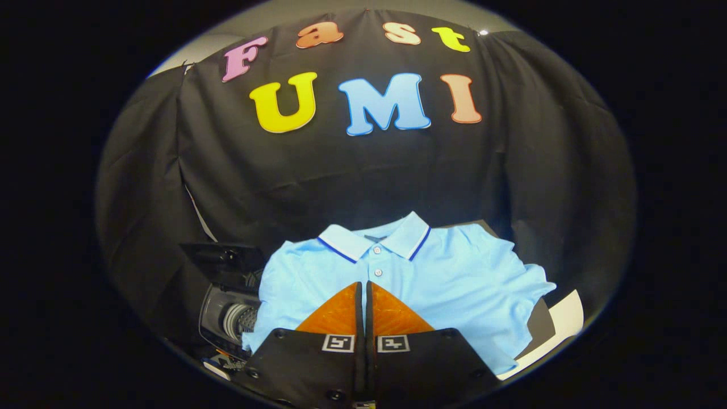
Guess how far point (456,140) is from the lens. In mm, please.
Roughly 731 millimetres from the viewpoint.
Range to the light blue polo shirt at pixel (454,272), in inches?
Approximately 8.6 inches.
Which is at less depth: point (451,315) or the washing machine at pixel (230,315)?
Point (451,315), I think.
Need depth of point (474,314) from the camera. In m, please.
Around 0.157 metres.
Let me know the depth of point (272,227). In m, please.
Somewhere near 0.868 metres.
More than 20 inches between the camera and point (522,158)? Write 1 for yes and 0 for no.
1
